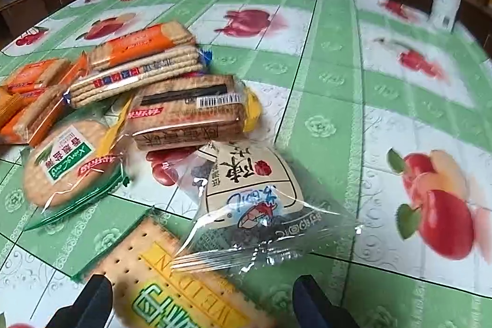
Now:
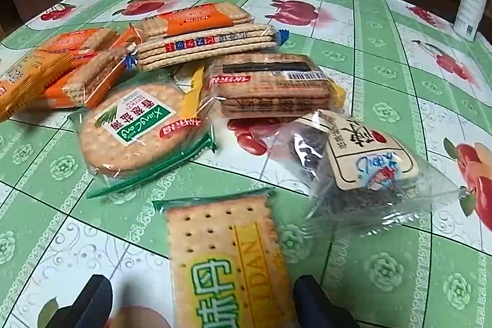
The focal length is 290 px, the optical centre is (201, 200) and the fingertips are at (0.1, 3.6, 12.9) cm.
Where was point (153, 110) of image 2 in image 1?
[79, 148]
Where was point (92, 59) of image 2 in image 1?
[39, 96]
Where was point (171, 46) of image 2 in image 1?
[99, 82]
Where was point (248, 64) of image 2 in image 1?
[167, 93]
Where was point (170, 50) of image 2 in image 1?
[98, 86]
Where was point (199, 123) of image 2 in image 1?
[114, 160]
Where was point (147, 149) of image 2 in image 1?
[68, 187]
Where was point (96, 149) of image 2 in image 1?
[33, 186]
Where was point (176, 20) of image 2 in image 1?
[120, 47]
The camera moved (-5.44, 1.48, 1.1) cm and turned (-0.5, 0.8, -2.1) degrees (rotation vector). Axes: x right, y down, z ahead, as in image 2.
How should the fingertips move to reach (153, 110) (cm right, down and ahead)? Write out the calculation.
Match in image 1: (79, 148)
Lens distortion: too large to triangulate
Depth ≈ 16.7 cm
Right of the camera ≈ -2.9 cm
Down from the camera ≈ -5.5 cm
Offset = (right, down, depth) - fingertips = (-2.9, -5.5, 16.7) - (0.1, 3.6, 12.9) = (-3.0, -9.1, 3.8) cm
Between the fingers? no
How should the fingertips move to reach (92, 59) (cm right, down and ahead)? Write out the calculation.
Match in image 1: (39, 96)
Lens distortion: too large to triangulate
Depth ≈ 19.8 cm
Right of the camera ≈ -8.7 cm
Down from the camera ≈ -11.2 cm
Offset = (right, down, depth) - fingertips = (-8.7, -11.2, 19.8) - (0.1, 3.6, 12.9) = (-8.8, -14.8, 6.9) cm
Between the fingers? no
